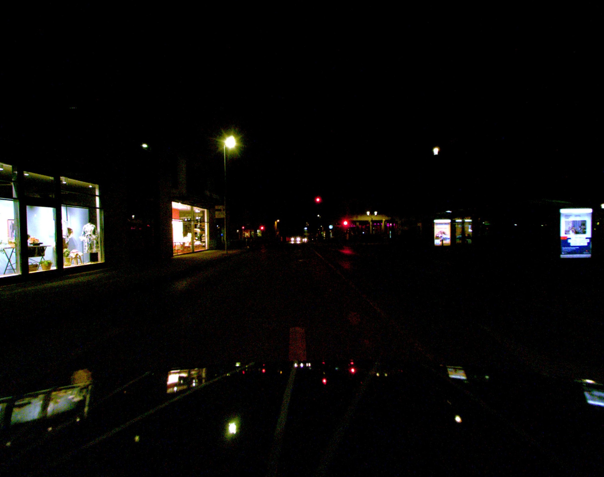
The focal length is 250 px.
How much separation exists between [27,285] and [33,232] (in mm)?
2032

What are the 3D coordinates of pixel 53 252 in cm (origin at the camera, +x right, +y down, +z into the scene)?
(-902, 50, 868)

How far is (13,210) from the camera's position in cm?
692

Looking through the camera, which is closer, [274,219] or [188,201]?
[188,201]

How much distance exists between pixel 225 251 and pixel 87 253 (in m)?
11.4

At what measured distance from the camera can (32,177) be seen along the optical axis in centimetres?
845

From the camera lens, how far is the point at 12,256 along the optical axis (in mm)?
7513

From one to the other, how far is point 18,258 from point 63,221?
8.43 ft

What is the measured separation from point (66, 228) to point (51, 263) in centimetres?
142

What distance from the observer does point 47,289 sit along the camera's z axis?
697cm

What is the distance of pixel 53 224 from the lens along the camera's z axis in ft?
26.3

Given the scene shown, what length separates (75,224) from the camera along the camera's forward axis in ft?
31.8

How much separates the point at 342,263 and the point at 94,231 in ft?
36.8

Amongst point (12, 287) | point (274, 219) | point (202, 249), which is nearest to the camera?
point (12, 287)

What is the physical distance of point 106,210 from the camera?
403 inches

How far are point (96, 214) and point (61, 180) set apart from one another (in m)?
2.83

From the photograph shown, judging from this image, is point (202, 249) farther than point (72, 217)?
Yes

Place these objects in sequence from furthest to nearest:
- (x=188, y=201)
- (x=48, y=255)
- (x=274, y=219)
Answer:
(x=274, y=219) > (x=188, y=201) > (x=48, y=255)

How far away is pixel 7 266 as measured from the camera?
729 centimetres

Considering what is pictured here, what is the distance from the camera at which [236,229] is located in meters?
52.9

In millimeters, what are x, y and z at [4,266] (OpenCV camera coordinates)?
(-9203, 860, 7360)

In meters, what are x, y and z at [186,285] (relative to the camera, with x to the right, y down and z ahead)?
(-3.85, 1.56, 8.04)

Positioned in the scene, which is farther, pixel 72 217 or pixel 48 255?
pixel 72 217
